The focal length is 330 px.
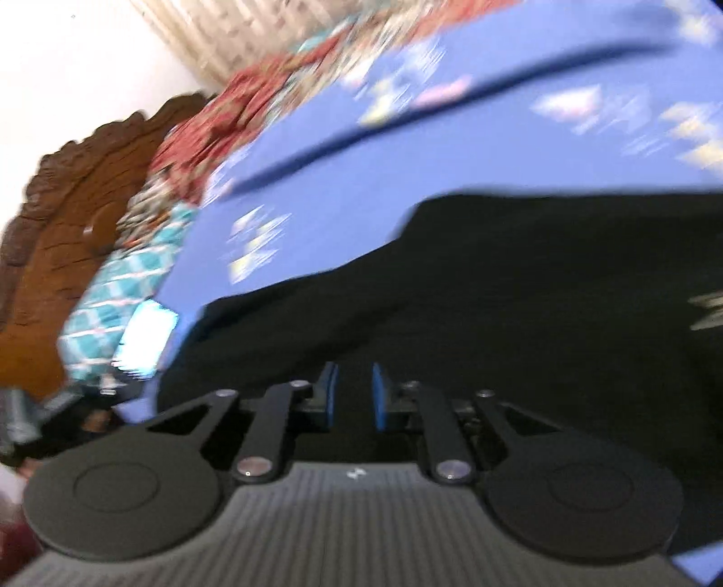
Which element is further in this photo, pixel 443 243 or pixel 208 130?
pixel 208 130

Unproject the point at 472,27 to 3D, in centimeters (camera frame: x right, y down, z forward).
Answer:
(17.9, -38.9, 36.7)

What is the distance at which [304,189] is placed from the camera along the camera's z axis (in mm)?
504

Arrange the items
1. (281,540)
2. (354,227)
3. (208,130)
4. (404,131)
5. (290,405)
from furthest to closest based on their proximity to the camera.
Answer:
(208,130)
(404,131)
(354,227)
(290,405)
(281,540)

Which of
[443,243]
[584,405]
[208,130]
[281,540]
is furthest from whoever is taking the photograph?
[208,130]

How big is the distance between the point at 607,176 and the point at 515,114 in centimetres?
16.4

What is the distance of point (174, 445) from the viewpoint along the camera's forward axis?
5.7 cm

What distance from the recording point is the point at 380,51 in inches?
19.23

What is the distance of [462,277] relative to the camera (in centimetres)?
20.3

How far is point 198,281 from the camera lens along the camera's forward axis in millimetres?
535

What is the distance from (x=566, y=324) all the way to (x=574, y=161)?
0.502ft

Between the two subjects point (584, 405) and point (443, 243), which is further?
point (443, 243)

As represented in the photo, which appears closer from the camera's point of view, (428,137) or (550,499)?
(550,499)

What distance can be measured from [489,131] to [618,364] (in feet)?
0.937

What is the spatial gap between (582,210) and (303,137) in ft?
1.733

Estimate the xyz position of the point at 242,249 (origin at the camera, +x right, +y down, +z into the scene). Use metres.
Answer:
(-0.167, -0.057, 0.488)

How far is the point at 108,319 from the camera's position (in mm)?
632

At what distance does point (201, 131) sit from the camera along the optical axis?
2.912ft

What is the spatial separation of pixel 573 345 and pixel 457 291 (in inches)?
3.24

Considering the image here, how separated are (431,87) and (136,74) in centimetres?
132.1

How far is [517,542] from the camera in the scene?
3.4 cm

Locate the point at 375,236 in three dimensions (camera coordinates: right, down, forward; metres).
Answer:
(0.021, -0.048, 0.315)

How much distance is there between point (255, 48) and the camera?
1.208 metres
